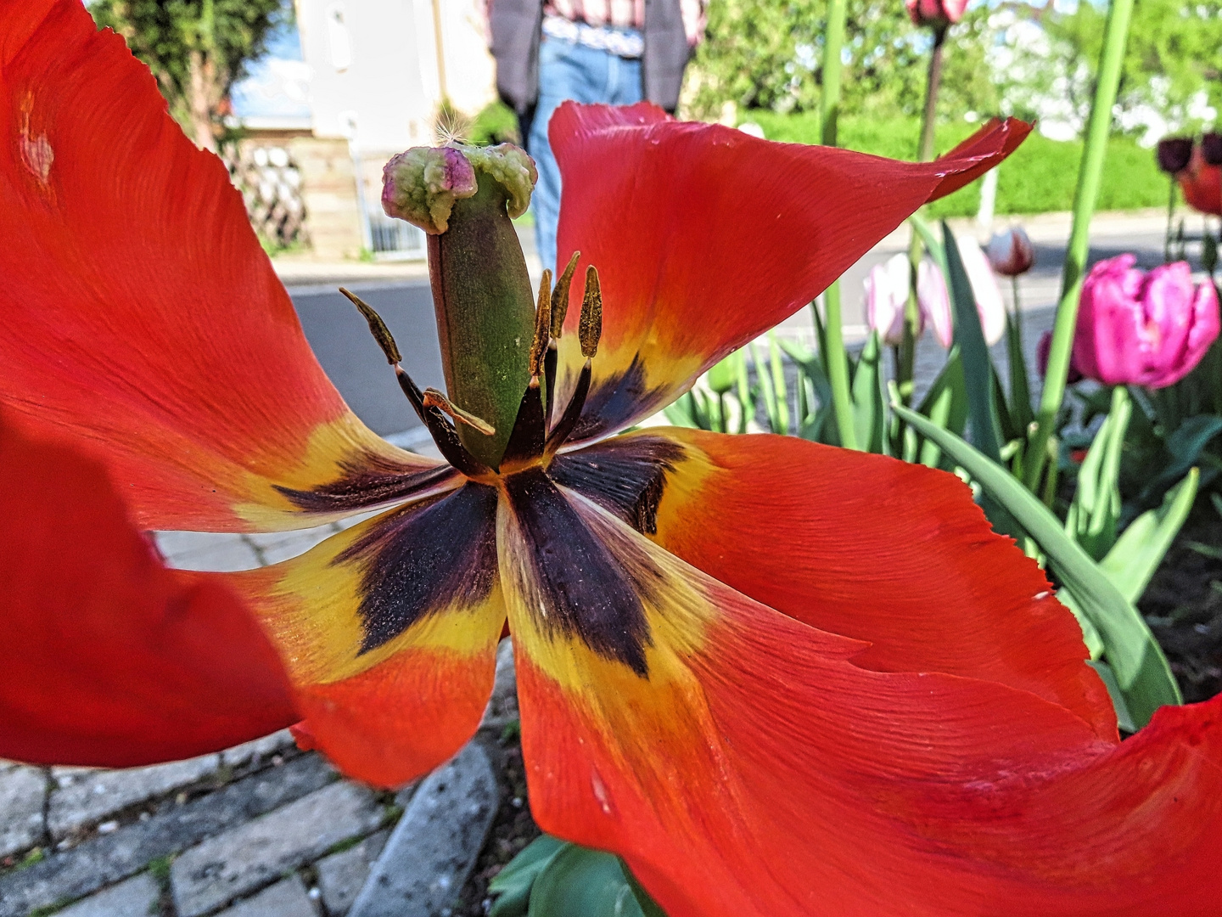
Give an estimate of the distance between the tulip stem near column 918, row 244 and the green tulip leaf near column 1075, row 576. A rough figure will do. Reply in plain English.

It comes to 19 centimetres.

